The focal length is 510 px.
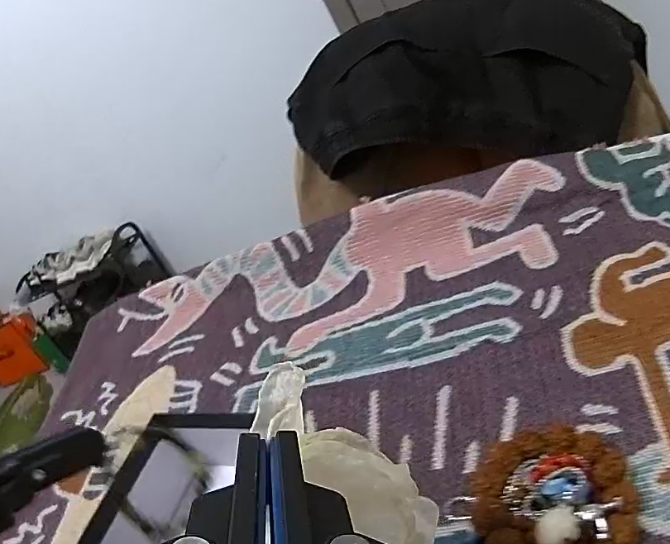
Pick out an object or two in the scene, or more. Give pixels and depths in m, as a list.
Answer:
- black box (122, 519): 0.267 m

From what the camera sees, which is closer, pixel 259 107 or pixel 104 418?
pixel 104 418

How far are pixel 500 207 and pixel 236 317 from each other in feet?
0.879

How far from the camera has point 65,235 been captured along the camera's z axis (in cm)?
195.1

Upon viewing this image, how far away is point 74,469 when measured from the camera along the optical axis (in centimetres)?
19.2

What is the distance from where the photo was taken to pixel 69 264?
5.892 feet

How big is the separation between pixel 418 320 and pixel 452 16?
45.2 centimetres

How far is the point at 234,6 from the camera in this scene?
1463mm

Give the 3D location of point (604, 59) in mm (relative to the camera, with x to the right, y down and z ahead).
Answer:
(327, -256, 509)

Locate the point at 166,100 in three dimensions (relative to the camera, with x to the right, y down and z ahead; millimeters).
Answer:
(-567, -611, 1643)

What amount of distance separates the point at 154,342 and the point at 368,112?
0.375 m

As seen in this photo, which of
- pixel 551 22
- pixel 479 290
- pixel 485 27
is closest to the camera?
pixel 479 290

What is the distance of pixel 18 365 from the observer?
225.4 centimetres

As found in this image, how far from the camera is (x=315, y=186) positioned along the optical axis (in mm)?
675

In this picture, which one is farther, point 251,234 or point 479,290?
point 251,234

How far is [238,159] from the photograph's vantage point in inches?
69.47

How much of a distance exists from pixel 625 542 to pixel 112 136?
1904 mm

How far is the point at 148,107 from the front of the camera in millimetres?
1654
